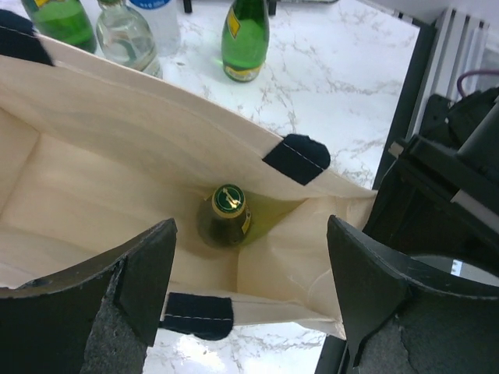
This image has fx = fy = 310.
Which side of the image would the canvas bag at pixel column 70, row 165 move toward on its way to the bottle cap at pixel column 229, row 199, the left or the right?
[A] left
[B] right
=> B
Direction check: does moving the bottle cap at pixel column 229, row 199 to the green bottle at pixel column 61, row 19 mean going left or right in the image?
[A] left
[B] right
=> A
Which is it in the photo: is the green bottle up or down from the canvas bag at pixel column 70, row 165?
[A] down
[B] up
=> B
